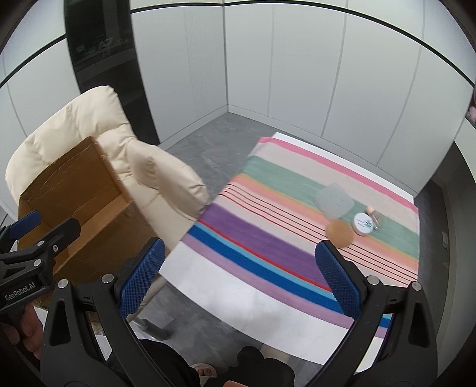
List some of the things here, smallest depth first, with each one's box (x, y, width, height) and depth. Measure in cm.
- round wooden coaster: [326, 220, 28, 28]; 33.9 cm
- small glass bottle: [366, 206, 15, 24]; 35.3 cm
- striped tablecloth: [182, 135, 237, 193]; 36.8 cm
- clear plastic container: [315, 183, 39, 38]; 37.7 cm
- cream cushioned chair: [5, 86, 204, 164]; 43.4 cm

